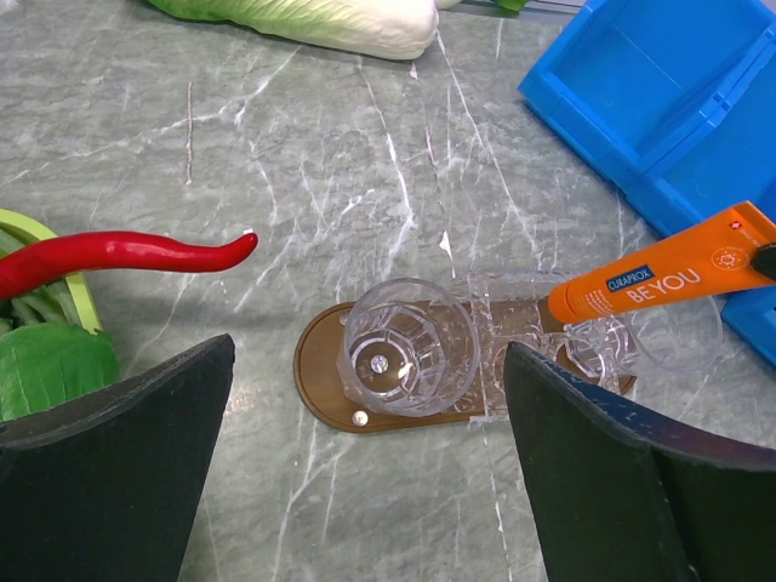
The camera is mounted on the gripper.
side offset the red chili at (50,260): 0.183 m to the left
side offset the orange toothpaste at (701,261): 0.153 m to the right
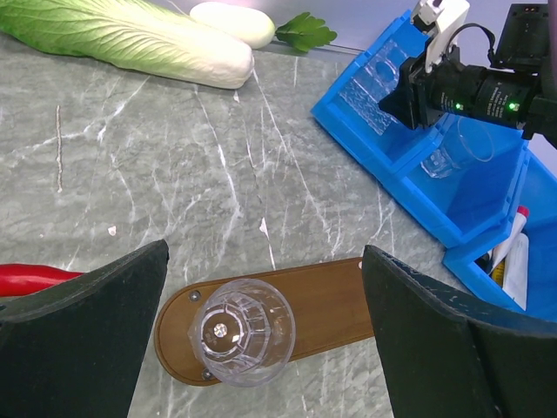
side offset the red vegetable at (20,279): 0.163 m to the left
